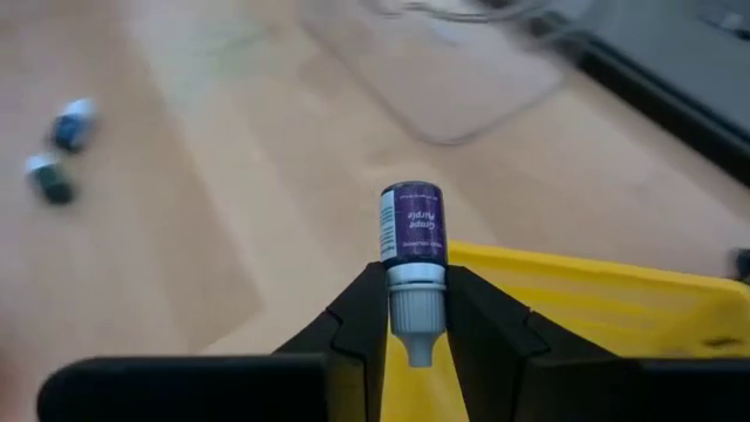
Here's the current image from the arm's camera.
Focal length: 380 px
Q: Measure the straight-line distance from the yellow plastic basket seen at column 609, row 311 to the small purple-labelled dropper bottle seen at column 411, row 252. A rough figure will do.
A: Close to 5 in.
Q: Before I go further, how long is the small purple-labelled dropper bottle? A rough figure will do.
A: close to 2 in
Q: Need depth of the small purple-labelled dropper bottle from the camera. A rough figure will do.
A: 4 in, roughly.
